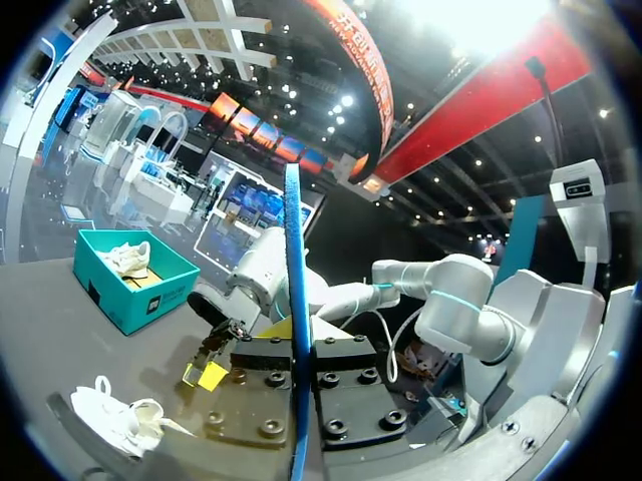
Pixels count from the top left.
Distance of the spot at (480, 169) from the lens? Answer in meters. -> 4.08 metres
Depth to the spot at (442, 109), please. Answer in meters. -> 3.24 metres
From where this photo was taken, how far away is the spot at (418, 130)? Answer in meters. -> 4.12 metres
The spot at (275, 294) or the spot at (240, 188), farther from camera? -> The spot at (240, 188)
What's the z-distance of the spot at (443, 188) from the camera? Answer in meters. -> 5.69 metres
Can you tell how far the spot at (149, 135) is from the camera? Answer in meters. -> 4.05 metres
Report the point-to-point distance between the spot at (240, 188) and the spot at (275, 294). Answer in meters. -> 6.29 metres
